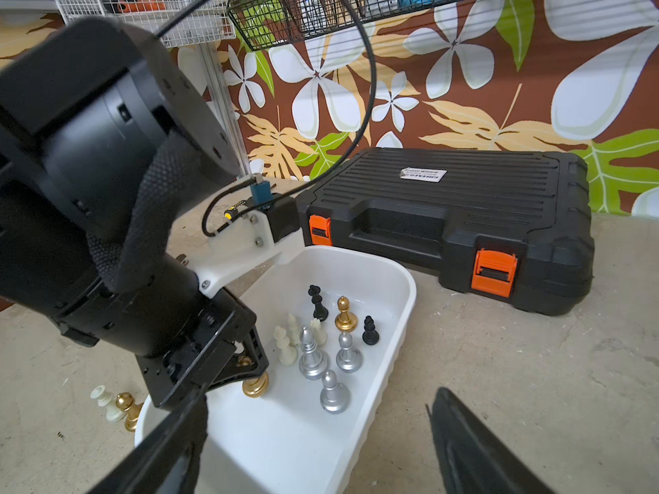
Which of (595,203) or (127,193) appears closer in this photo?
(127,193)

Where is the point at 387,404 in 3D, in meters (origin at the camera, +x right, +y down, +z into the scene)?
(0.051, 0.131, 0.250)

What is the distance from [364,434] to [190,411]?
0.482ft

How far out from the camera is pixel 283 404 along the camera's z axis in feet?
0.856

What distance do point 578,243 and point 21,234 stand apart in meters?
0.384

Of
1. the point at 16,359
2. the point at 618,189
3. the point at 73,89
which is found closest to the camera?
the point at 73,89

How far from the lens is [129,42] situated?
93mm

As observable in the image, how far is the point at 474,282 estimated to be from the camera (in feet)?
1.027

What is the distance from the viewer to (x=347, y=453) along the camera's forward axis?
6.49 inches

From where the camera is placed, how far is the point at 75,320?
0.130 metres

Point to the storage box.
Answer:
(407,295)

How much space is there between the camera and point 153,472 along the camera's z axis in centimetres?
6.4

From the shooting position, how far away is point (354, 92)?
1.879 feet

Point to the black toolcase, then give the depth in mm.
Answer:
[458,215], 331 mm

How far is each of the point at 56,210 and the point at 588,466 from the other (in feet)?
1.137

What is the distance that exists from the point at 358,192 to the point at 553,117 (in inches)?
12.29

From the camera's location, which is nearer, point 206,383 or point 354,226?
point 206,383

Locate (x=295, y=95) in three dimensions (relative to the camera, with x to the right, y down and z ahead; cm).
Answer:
(-8.3, -33.3, 65.1)

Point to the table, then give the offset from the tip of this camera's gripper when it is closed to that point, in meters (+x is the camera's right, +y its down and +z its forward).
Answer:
(565, 385), offset (0.202, 0.059, 0.148)

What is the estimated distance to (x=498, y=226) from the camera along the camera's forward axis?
0.301 metres
